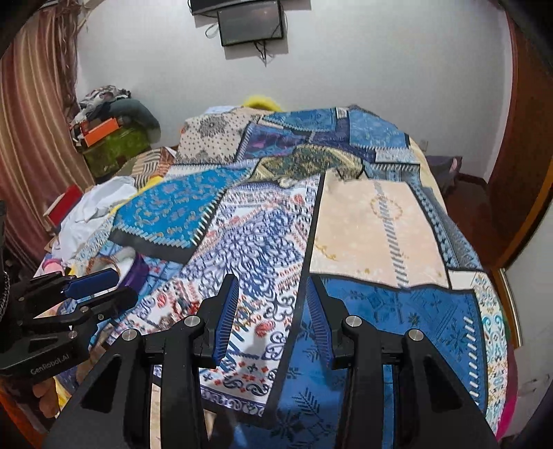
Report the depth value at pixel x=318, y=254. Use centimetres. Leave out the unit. 21.6
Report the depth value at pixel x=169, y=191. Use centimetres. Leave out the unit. 38.5
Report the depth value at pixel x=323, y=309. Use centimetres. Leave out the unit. 8.7
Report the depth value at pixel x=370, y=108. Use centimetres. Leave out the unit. 116.1
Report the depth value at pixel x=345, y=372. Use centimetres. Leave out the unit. 11.2
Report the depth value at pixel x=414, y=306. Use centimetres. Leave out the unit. 15.2
